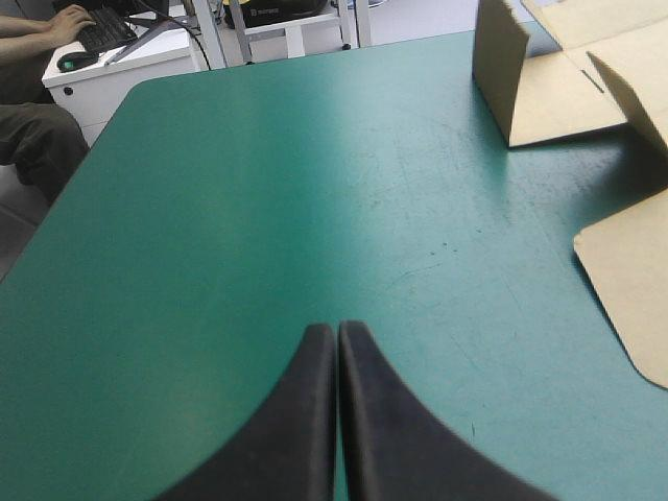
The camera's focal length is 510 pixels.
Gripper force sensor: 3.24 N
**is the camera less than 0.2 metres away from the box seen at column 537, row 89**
No

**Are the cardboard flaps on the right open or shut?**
The cardboard flaps are open.

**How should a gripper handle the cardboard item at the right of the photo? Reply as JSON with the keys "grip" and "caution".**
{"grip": "pinch a panel lightly by its edge", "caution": "avoid squeezing or pulling hard, as cardboard can bend or tear"}

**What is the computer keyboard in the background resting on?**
A white desk

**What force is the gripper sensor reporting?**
3.24 N

